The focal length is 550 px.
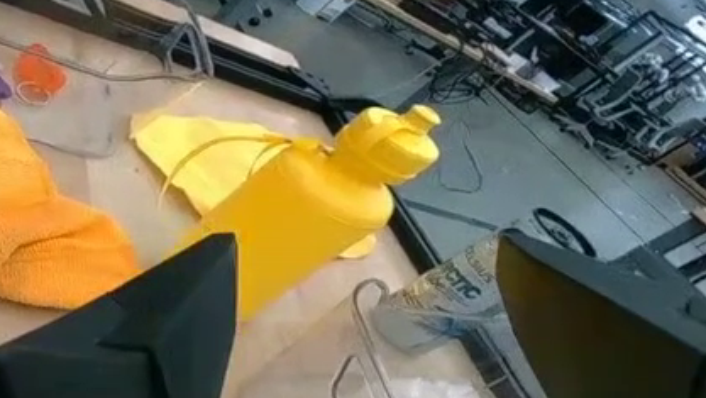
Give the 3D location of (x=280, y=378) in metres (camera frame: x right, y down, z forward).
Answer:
(-0.046, 0.112, 0.360)

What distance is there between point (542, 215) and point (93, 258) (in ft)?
1.04

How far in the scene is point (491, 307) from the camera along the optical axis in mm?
439

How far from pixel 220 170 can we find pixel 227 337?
407 mm

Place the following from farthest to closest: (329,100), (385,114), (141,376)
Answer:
(329,100), (385,114), (141,376)

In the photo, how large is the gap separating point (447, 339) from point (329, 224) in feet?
0.66

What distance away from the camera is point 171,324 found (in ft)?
0.23

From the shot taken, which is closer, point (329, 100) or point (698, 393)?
point (698, 393)

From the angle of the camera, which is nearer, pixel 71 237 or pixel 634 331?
pixel 634 331

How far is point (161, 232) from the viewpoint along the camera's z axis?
396 millimetres

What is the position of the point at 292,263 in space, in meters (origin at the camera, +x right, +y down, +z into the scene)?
(-0.037, 0.038, 0.345)

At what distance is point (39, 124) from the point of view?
36.9 centimetres

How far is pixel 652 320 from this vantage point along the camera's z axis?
0.07 metres

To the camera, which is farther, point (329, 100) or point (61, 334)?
point (329, 100)

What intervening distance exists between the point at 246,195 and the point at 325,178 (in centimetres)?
5.3

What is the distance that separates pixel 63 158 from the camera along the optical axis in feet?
1.24

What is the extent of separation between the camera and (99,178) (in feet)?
1.27

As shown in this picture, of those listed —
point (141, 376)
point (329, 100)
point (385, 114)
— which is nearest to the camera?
point (141, 376)

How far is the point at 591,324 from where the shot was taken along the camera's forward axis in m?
0.08

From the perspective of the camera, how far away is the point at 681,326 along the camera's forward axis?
7.1 centimetres

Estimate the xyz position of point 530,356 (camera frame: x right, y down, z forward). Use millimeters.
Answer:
(31, 27, 104)

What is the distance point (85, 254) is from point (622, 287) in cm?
30.7

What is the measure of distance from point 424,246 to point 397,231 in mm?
39
